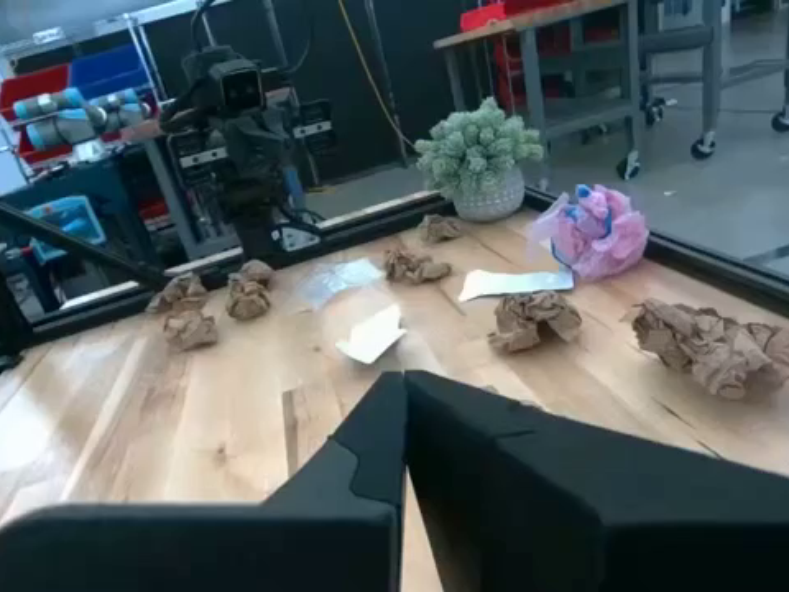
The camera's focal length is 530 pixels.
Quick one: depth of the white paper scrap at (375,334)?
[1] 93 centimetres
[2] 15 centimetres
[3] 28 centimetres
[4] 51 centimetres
4
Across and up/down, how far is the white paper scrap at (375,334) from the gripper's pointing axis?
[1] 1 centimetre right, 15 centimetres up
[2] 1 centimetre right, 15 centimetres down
2
